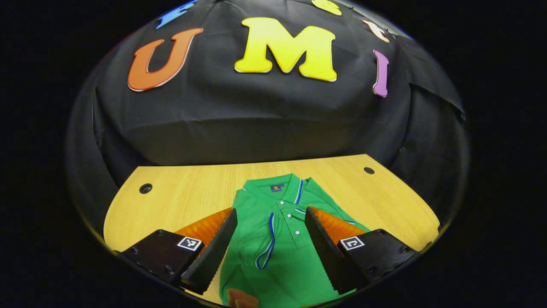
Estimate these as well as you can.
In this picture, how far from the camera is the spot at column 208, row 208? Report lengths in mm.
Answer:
273 millimetres
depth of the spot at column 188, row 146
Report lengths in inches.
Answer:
15.5 inches
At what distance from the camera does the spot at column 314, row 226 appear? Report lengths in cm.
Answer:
10.5 centimetres
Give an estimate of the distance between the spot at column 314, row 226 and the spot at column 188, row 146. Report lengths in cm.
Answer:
44.3 centimetres
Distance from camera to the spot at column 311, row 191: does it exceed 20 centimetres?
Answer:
yes
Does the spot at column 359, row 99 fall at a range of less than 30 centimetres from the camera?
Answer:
no
